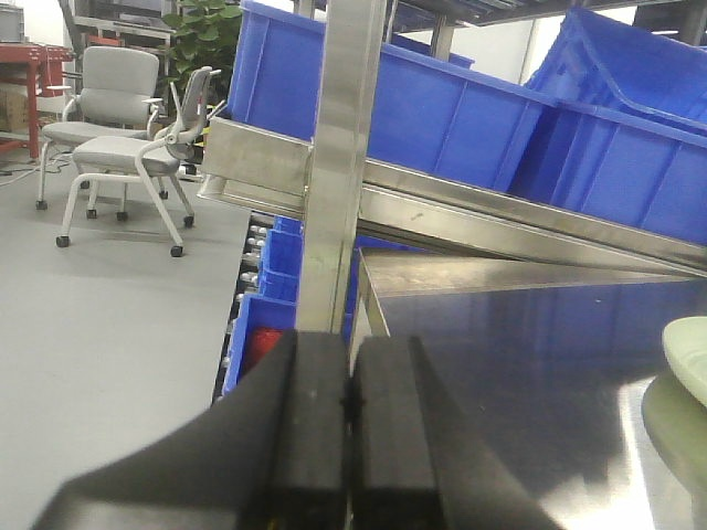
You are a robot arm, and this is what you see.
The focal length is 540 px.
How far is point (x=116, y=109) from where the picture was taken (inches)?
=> I'd estimate 120.3 in.
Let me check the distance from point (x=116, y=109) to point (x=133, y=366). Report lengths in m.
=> It comes to 1.966 m.
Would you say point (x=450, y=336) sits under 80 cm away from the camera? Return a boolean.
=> true
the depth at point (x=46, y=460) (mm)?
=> Somewhere near 1185 mm.
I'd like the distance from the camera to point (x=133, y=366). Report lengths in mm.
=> Looks like 1549 mm.
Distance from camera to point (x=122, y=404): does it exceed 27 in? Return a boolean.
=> true
